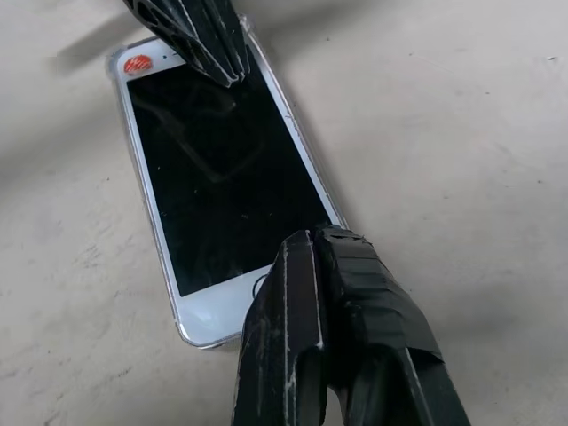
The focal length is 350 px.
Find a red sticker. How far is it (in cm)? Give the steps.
Pixel: (138, 65)
Endpoints: (122, 69), (151, 59)
Apparent size = √((151 − 122)² + (69 − 59)²) = 31 px
Real size ≈ 1.2 cm
Depth = focal length × real size ÷ apparent size = 350 × 1.2 ÷ 31 = 13.5 cm
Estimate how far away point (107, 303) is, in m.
0.11
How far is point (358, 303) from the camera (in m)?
0.06
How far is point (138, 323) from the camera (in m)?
0.11
